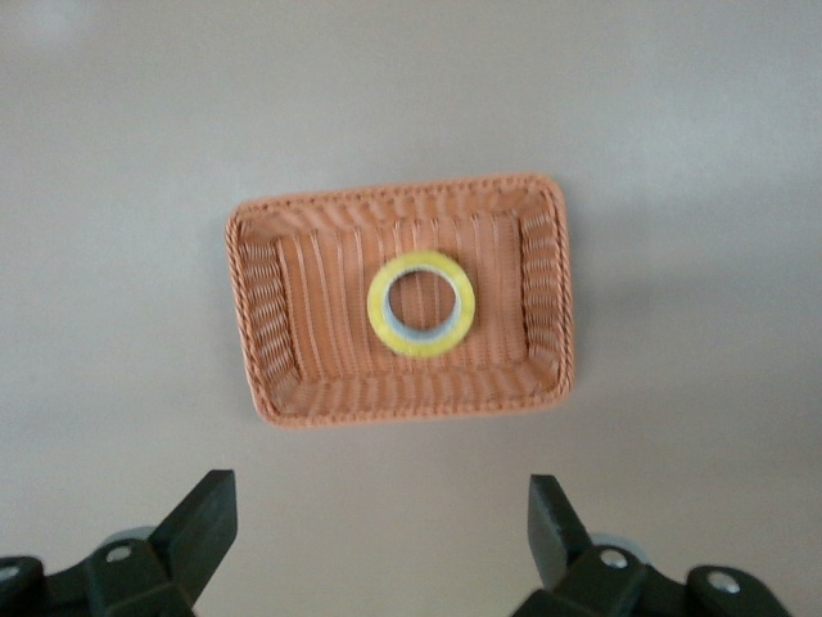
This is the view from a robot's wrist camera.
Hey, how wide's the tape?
11.4 centimetres

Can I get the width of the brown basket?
24.3 centimetres

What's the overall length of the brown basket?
34.8 centimetres

